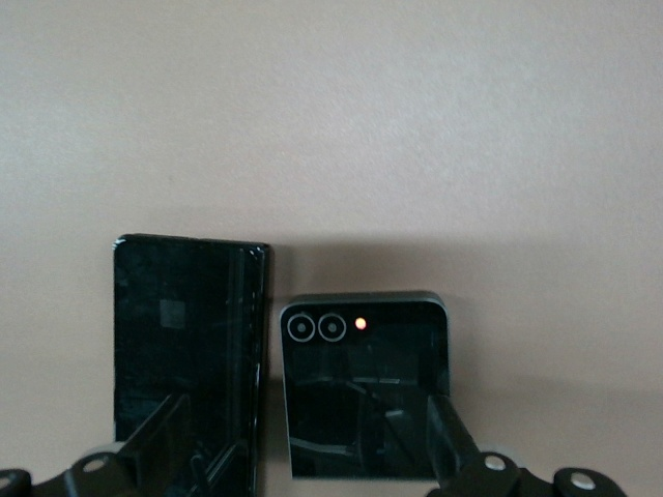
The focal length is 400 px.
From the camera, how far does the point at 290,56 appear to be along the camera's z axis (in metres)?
0.170

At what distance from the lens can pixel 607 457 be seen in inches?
6.84

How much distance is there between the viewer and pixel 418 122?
0.167 metres

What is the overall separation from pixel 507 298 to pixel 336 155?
0.096 metres

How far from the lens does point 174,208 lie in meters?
0.185

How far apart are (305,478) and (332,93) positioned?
16.8cm

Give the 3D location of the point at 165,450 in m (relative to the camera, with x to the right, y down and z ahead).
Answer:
(-0.054, 0.064, 0.128)

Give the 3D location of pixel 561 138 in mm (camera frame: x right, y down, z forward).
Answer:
(92, -47, 161)

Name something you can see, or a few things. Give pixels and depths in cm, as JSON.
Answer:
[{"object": "long black slab", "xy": [186, 351], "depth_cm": 18.1}, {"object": "small black phone", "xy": [363, 388], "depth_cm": 16.8}]

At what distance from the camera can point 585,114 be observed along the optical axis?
0.159 m

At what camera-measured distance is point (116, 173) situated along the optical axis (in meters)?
0.186

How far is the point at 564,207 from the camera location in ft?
0.540

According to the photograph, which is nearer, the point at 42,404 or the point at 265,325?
the point at 265,325

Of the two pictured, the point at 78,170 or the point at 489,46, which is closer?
the point at 489,46

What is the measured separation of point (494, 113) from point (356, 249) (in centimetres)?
8.0

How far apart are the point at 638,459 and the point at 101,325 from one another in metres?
0.254

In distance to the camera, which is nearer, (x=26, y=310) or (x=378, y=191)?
(x=378, y=191)

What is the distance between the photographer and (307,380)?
0.170m
